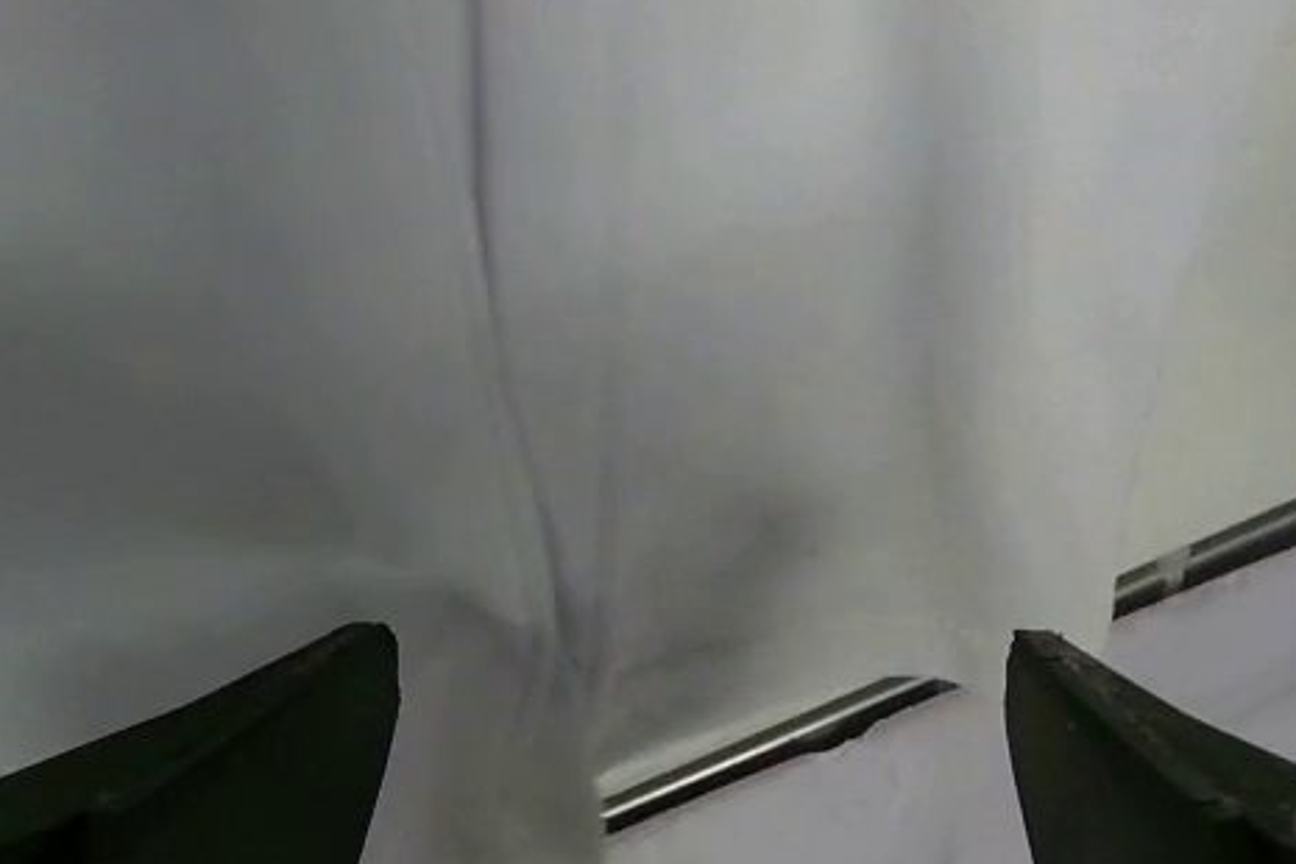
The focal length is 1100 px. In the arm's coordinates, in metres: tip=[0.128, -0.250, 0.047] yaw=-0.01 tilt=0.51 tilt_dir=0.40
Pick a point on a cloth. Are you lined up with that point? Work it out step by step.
Cloth: at (608, 268)
Going straight down, the gripper lands at: (602, 512)
Offset right in the picture ≈ 0.004 m
Offset up in the picture ≈ 0.042 m
Picture right, in the arm's axes = (cos(yaw), sin(yaw)) = (cos(-0.01), sin(-0.01)) = (1.000, -0.010)
Picture up, in the arm's axes = (-sin(yaw), cos(yaw)) = (0.010, 1.000)
Move = offset right * picture right + offset up * picture up = 0.004 * (1.000, -0.010) + 0.042 * (0.010, 1.000) = (0.004, 0.042) m
Goal = tip + move = (0.128, -0.250) + (0.004, 0.042) = (0.132, -0.208) m
Length of the move = sqrt(0.004^2 + 0.042^2) = 0.042 m
Lined up (within 0.02 m)? 0.042 >= 0.02, so no
